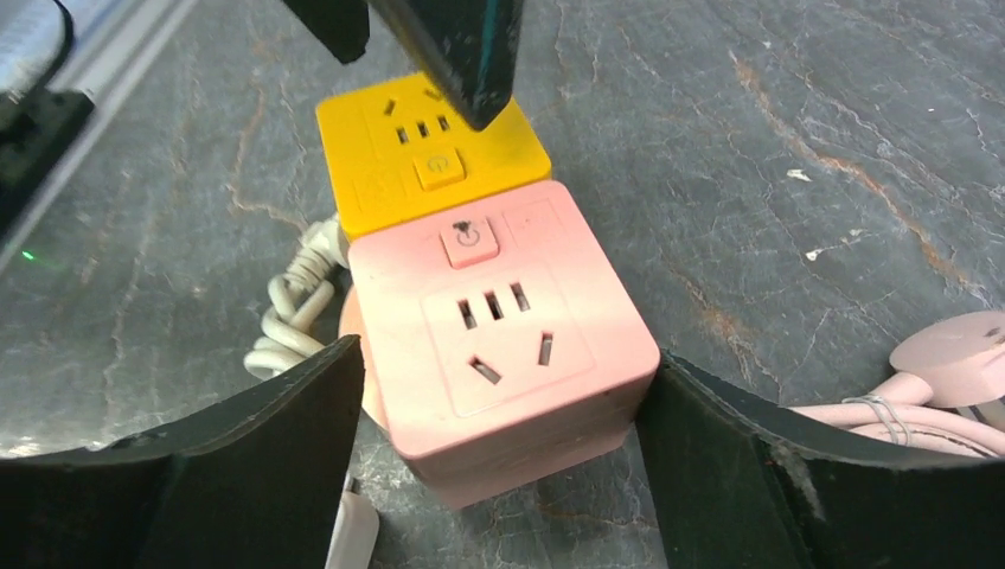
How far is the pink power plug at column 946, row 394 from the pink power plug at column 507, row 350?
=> About 15.5 centimetres.
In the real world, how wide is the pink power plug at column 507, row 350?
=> About 5.8 centimetres.
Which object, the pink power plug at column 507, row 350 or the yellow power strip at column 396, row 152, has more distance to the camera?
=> The yellow power strip.
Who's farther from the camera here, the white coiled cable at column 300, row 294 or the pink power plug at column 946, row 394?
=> The white coiled cable.
